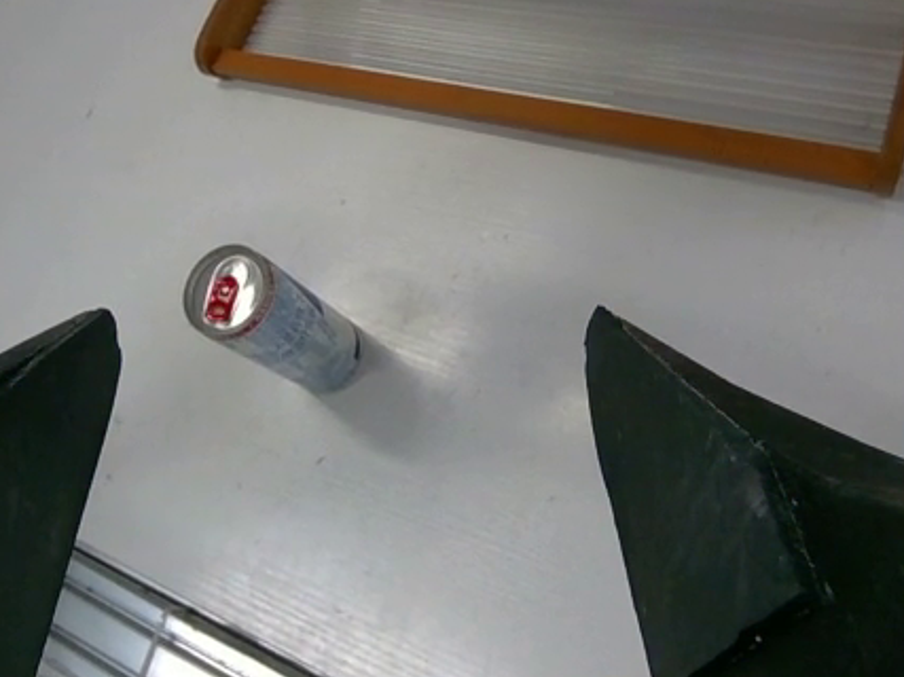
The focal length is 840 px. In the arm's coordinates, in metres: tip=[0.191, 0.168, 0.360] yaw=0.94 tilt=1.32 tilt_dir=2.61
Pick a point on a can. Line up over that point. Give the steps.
Can: pixel (244, 303)
Spot straight below the gripper: (621, 519)
Offset right in the image ≈ -0.161 m
Offset up in the image ≈ 0.100 m
Image right, in the arm's axes = (cos(yaw), sin(yaw)) = (cos(0.94), sin(0.94)) = (0.590, 0.808)
Image up, in the arm's axes = (-sin(yaw), cos(yaw)) = (-0.808, 0.590)
Move = offset right × image right + offset up × image up = -0.161 × (0.590, 0.808) + 0.100 × (-0.808, 0.590) = (-0.176, -0.071) m
Target = tip + move = (0.191, 0.168) + (-0.176, -0.071) = (0.015, 0.097) m
Distance to move = √((-0.176)² + (-0.071)²) = 0.190 m
Lined up before moving (within 0.02 m)? 0.190 ≥ 0.02, so no
